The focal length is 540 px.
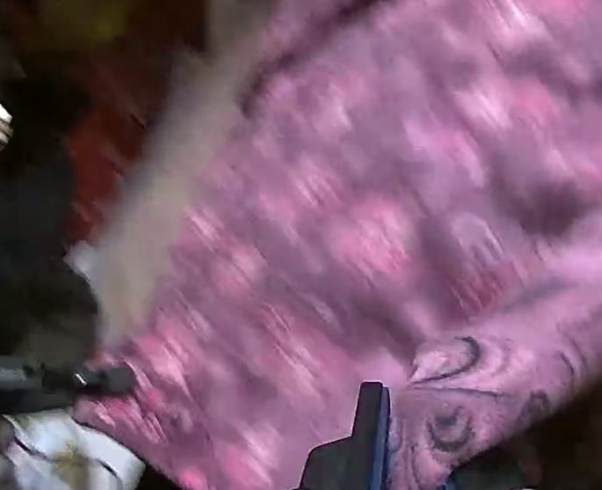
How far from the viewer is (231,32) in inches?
33.62

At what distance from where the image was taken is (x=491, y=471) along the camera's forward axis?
85 millimetres

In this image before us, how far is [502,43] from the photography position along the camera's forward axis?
0.223 meters

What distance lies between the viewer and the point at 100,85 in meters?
1.189

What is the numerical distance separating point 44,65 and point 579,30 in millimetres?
1297

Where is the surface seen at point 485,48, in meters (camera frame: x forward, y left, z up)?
(0.232, -0.084, 0.093)

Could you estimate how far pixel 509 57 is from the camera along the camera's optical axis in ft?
0.707

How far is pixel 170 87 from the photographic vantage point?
1079 millimetres

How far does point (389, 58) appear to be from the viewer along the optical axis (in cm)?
30.4

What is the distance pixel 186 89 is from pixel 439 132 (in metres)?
0.799

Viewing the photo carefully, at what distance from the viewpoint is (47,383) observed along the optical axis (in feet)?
1.041

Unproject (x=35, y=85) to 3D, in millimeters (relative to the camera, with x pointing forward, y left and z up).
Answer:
(1142, 645, 370)

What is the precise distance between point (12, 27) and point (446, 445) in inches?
54.73

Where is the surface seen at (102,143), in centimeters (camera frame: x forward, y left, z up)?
(114.3, 45.0, 22.2)

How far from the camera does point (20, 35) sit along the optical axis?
113.2 cm
